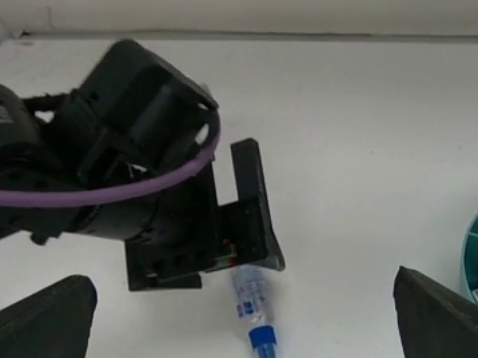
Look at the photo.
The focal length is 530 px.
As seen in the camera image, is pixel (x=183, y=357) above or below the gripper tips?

below

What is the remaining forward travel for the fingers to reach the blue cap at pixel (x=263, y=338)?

5 inches

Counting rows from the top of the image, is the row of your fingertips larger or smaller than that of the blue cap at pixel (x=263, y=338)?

smaller

